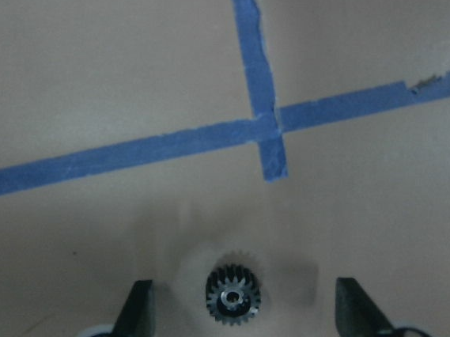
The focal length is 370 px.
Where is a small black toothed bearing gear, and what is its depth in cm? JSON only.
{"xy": [232, 292], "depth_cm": 14.9}
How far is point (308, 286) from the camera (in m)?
0.156
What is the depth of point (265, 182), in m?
0.146
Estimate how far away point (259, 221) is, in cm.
14.9
